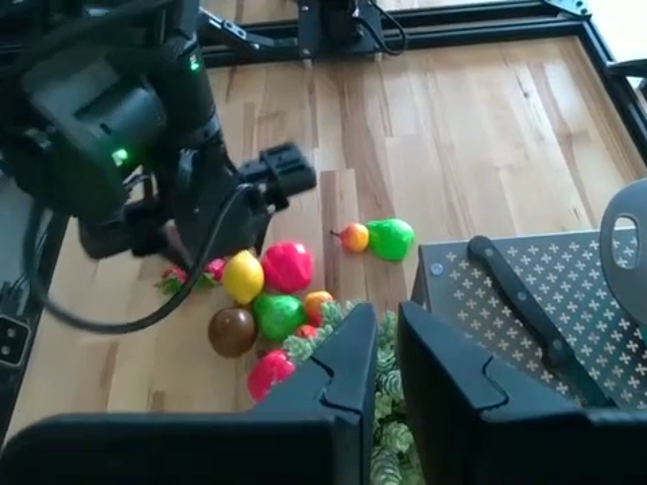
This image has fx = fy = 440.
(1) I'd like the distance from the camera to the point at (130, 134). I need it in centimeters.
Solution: Its depth is about 24.0 centimeters.
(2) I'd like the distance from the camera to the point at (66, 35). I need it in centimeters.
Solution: Its depth is about 22.4 centimeters.
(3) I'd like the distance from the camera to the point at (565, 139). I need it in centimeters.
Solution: Its depth is about 54.6 centimeters.
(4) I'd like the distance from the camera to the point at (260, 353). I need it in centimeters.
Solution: Its depth is about 44.6 centimeters.
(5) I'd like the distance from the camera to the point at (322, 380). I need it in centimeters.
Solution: Its depth is about 6.6 centimeters.
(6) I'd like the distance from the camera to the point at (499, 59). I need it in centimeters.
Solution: Its depth is about 62.9 centimeters.
